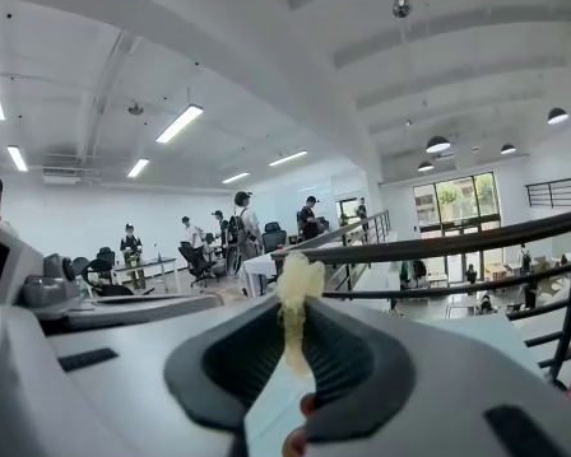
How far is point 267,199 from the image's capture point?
19.095ft

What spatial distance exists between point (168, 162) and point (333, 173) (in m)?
4.504

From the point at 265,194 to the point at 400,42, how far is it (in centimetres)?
496.6

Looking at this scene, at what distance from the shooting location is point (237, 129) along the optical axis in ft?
12.953

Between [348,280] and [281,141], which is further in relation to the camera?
[281,141]

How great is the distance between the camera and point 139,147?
11.691 ft

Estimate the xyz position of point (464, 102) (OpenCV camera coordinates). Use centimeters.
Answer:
(409.8, -278.1, 274.7)

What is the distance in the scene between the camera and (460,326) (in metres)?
0.421

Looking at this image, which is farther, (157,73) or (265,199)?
(265,199)

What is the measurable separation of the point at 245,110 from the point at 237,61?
281.0 cm

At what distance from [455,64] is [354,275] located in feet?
13.320

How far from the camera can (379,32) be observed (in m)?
1.671

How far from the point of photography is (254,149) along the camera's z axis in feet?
16.719

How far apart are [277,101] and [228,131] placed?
119.82 inches

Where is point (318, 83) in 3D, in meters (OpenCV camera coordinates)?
(0.364, -1.696, 1.846)

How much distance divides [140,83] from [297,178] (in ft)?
14.200

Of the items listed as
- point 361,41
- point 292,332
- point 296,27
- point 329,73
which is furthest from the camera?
point 329,73

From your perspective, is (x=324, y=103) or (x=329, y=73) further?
(x=329, y=73)

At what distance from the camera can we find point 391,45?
1788mm

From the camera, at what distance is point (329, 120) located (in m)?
2.015

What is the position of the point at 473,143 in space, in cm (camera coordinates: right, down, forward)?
(541.0, -231.0, 371.9)

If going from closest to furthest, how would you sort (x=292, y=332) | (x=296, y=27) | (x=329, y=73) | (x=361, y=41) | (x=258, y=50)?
1. (x=292, y=332)
2. (x=258, y=50)
3. (x=296, y=27)
4. (x=361, y=41)
5. (x=329, y=73)

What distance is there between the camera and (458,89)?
2.389 meters
